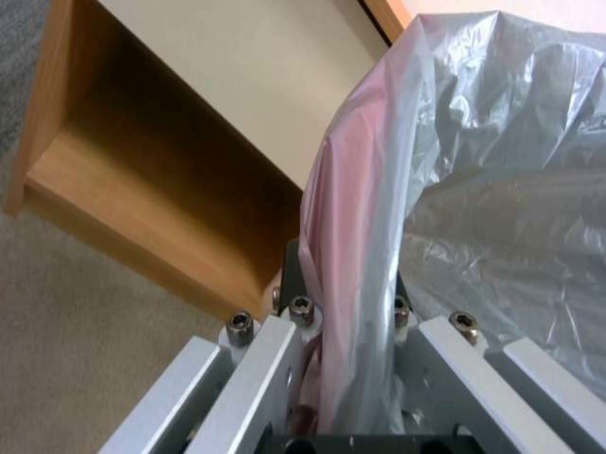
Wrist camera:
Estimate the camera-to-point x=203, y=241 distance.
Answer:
51.2 centimeters.
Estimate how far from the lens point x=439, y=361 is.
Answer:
7.9 centimeters.
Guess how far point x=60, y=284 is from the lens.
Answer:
40.4 centimeters.
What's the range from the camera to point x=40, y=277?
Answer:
39.2 centimeters.
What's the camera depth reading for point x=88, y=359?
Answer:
39.6 centimeters.
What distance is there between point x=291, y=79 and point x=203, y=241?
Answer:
30.0 centimeters.
